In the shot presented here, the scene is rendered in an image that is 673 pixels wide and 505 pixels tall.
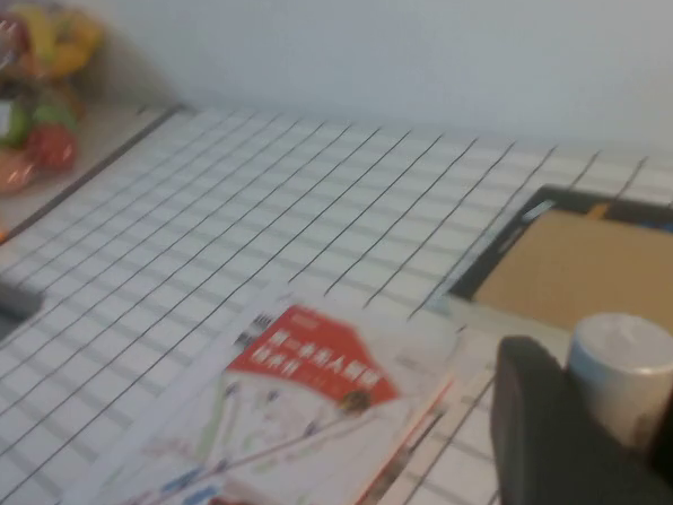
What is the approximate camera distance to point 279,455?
500mm

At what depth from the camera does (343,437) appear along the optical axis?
49.8cm

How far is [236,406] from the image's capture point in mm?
552

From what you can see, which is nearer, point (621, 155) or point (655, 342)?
point (655, 342)

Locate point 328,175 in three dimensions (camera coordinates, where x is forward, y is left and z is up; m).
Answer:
(0.862, 0.011, 0.097)

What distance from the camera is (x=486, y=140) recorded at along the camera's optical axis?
0.830 m

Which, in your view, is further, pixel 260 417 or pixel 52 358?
pixel 52 358

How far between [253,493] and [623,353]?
420 mm

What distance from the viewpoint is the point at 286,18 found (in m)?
0.905

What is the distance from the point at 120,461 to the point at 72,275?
0.340 m

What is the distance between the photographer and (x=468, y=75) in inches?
31.28

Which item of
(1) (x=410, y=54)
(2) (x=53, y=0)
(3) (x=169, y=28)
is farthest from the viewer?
(2) (x=53, y=0)

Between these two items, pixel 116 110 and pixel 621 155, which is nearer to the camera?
pixel 621 155

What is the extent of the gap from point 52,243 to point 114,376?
331 millimetres

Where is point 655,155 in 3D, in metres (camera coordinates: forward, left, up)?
(0.715, -0.328, 0.100)

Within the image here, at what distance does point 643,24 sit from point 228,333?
0.477 meters

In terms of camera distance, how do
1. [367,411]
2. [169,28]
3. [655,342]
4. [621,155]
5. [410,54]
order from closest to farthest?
[655,342], [367,411], [621,155], [410,54], [169,28]

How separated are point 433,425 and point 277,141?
0.570m

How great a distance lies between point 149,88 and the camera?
1225 mm

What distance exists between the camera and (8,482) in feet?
1.839

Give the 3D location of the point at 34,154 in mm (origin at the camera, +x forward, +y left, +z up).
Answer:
(1041, 460, 150)

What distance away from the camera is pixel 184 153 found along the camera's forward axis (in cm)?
102.5

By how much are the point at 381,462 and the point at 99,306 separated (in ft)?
1.312
